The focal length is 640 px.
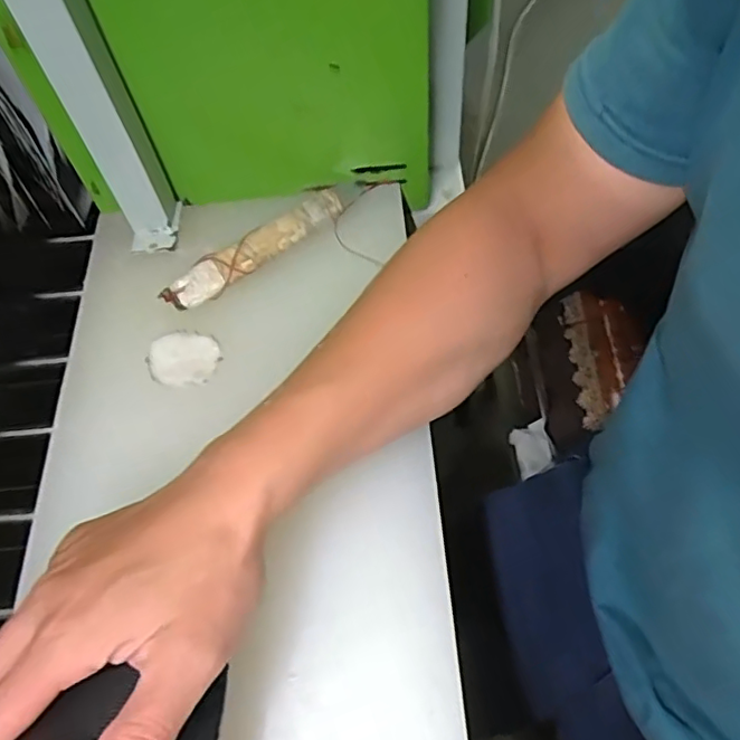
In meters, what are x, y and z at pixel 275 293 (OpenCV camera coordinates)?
(-0.066, -0.053, 0.449)

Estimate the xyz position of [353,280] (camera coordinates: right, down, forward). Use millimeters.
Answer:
(-12, -64, 455)

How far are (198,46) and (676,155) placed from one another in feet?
1.07

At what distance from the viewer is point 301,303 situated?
44.6cm

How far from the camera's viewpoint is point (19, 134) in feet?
1.58

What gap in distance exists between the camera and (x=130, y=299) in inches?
17.92

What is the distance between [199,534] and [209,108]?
393 millimetres

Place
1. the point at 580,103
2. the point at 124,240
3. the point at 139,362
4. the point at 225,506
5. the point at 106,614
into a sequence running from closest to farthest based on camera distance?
the point at 106,614 → the point at 225,506 → the point at 580,103 → the point at 139,362 → the point at 124,240

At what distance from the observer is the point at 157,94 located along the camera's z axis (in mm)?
494

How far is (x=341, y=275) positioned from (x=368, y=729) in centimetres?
28.2

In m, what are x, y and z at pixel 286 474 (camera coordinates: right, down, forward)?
(-0.040, 0.050, 0.305)

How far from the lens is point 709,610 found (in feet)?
1.06

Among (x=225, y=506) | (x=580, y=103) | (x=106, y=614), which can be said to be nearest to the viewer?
(x=106, y=614)

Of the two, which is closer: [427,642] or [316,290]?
[427,642]

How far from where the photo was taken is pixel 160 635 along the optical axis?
256mm

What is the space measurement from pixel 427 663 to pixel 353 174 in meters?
0.34

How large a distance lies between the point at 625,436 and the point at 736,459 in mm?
109

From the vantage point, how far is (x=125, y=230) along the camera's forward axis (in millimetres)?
495

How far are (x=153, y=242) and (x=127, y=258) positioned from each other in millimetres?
23

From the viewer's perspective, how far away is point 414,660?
328 mm

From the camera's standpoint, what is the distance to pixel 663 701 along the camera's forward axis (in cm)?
39.1

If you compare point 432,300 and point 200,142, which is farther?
point 200,142

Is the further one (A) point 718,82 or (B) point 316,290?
(B) point 316,290
